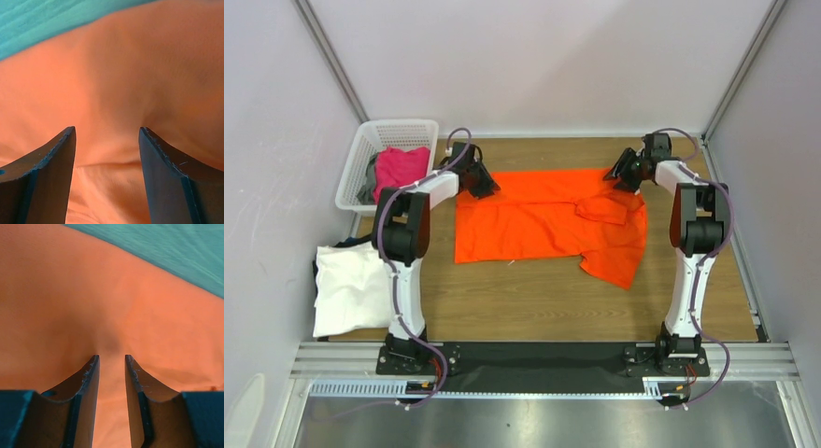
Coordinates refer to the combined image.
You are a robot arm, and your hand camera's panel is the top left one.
How far is the orange cloth at (151, 71) from the spot at pixel (85, 121)? Answer: Just about 8 cm.
If I'm looking through this camera, how far away is the spot at pixel (48, 133)? Answer: Its depth is about 23 cm.
how far the spot at pixel (32, 55) from the spot at pixel (48, 133) Answer: That's roughly 8 cm.
does the orange cloth at (151, 71) sit closer to the lens than the spot at pixel (177, 195) does Answer: no
Need to know the nearer one: the spot at pixel (133, 85) or the spot at pixel (85, 121). Answer: That would be the spot at pixel (133, 85).
From the camera, how far is the spot at pixel (32, 55)? Answer: I'd say 20 cm.
